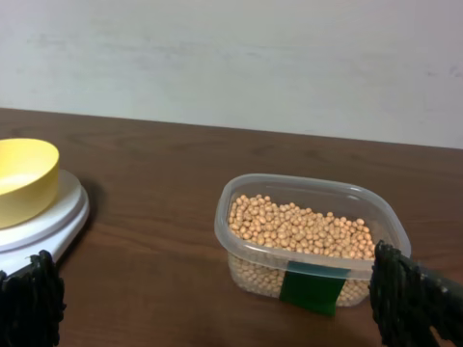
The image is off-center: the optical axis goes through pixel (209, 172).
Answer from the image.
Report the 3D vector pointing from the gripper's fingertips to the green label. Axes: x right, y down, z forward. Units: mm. (84, 63, 163)
